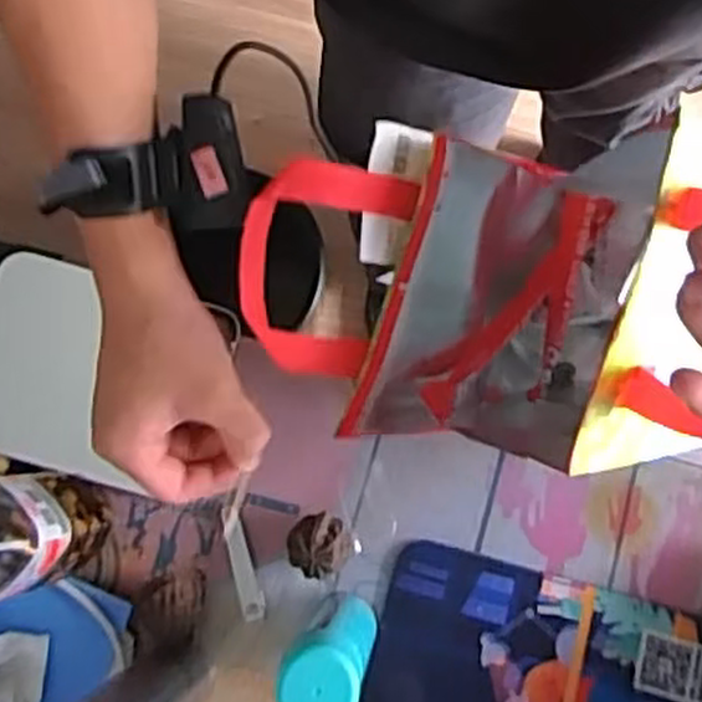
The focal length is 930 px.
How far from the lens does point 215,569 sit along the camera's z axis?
707 millimetres

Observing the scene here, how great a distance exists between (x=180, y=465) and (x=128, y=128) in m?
0.18

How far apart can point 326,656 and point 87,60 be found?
12.81 inches

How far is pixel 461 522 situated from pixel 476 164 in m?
0.27

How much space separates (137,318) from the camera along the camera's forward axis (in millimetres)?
487

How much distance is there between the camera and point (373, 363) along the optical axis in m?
0.54

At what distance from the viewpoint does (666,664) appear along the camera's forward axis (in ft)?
2.17

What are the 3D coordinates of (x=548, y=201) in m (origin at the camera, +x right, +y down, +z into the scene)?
(0.155, -0.117, 0.704)

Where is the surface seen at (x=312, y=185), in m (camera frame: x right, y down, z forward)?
(-0.020, -0.089, 0.484)

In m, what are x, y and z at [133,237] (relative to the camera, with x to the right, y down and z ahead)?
(-0.110, -0.060, 0.476)

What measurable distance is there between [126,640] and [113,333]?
0.936 ft

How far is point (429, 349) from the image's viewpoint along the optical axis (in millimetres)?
597

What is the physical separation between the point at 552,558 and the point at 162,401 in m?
0.33

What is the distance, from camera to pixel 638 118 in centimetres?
88.9

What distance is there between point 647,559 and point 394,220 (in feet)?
1.09

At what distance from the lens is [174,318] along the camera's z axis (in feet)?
1.60

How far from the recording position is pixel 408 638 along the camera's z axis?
68.6 cm

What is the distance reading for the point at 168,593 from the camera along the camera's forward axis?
2.206 feet
